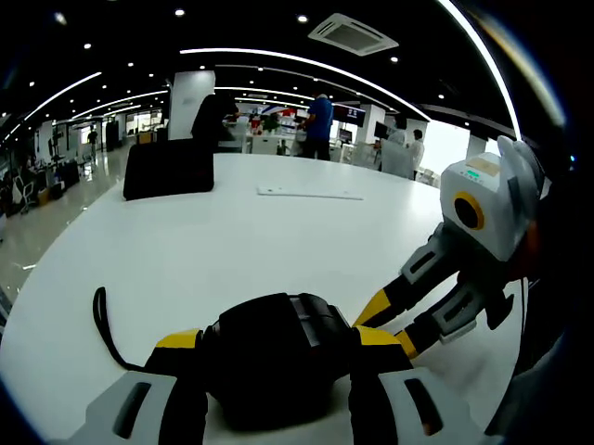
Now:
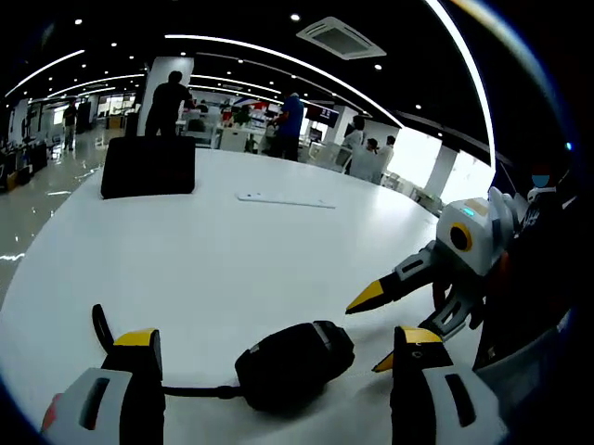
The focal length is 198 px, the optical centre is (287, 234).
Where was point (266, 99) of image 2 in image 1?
[293, 105]
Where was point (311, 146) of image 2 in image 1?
[343, 147]
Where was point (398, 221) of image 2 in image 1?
[432, 211]
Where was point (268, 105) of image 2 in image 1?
[296, 111]
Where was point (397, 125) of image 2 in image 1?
[425, 119]
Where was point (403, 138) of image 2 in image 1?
[431, 131]
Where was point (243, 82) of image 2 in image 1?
[267, 90]
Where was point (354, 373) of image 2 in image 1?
hidden
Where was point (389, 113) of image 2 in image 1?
[415, 107]
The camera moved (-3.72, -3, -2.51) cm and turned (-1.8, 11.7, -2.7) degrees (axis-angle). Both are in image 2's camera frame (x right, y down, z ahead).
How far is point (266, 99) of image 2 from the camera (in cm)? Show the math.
Match in image 1: (293, 105)
Lens distortion: too large to triangulate
Depth by eye ≈ 501.7 cm
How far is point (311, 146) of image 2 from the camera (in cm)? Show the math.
Match in image 1: (343, 147)
Lens distortion: too large to triangulate
Depth by eye ≈ 318.6 cm
